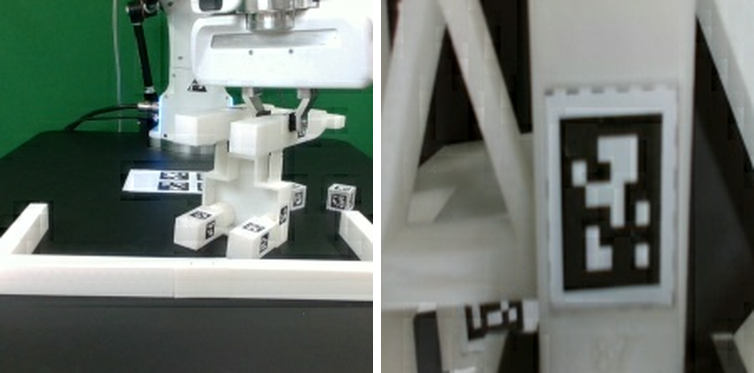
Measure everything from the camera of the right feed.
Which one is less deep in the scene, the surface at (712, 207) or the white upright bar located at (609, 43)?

Closer: the white upright bar located at (609, 43)

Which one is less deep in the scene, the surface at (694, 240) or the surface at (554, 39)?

Closer: the surface at (554, 39)

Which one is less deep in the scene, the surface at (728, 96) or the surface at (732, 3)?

Closer: the surface at (732, 3)

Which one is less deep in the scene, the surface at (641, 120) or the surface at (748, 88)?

Closer: the surface at (641, 120)

